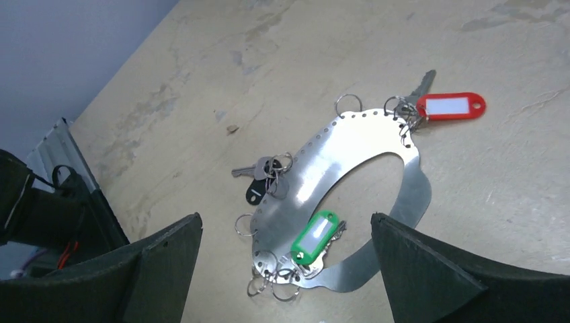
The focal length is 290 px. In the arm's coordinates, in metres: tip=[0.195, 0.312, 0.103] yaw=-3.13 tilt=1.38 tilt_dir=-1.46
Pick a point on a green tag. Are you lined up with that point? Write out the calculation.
Green tag: pixel (311, 241)
Going straight down, the gripper lands at: (342, 255)
Error right in the picture ≈ -0.022 m
Error up in the picture ≈ 0.012 m
Picture right, in the arm's axes = (cos(yaw), sin(yaw)) = (cos(-3.13), sin(-3.13)) = (-1.000, -0.012)
Picture up, in the arm's axes = (-sin(yaw), cos(yaw)) = (0.012, -1.000)
Move = error right × picture right + error up × picture up = -0.022 × (-1.000, -0.012) + 0.012 × (0.012, -1.000) = (0.022, -0.012) m
Target = tip + move = (0.195, 0.312) + (0.022, -0.012) = (0.217, 0.300) m
Length of the move = √(0.022² + (-0.012)²) = 0.025 m
Lined up (within 0.02 m)? 0.025 ≥ 0.02, so no
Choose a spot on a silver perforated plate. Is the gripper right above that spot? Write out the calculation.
Silver perforated plate: pixel (359, 137)
Going straight down, the gripper lands at: (342, 255)
Error right in the picture ≈ 0.025 m
Error up in the picture ≈ 0.097 m
Picture right, in the arm's axes = (cos(yaw), sin(yaw)) = (cos(-3.13), sin(-3.13)) = (-1.000, -0.012)
Picture up, in the arm's axes = (-sin(yaw), cos(yaw)) = (0.012, -1.000)
Move = error right × picture right + error up × picture up = 0.025 × (-1.000, -0.012) + 0.097 × (0.012, -1.000) = (-0.024, -0.097) m
Target = tip + move = (0.195, 0.312) + (-0.024, -0.097) = (0.171, 0.215) m
Length of the move = √((-0.024)² + (-0.097)²) = 0.100 m
Lined up (within 0.02 m)? 0.100 ≥ 0.02, so no
